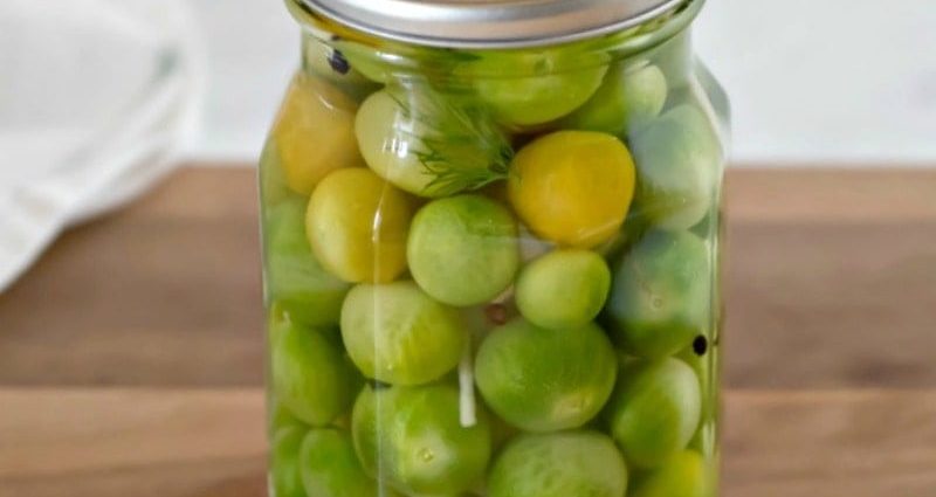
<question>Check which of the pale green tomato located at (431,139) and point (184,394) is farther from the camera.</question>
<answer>point (184,394)</answer>
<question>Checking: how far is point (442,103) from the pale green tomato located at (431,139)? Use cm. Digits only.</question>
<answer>0.7</answer>
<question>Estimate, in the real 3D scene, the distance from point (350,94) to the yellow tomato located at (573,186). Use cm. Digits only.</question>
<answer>5.1</answer>
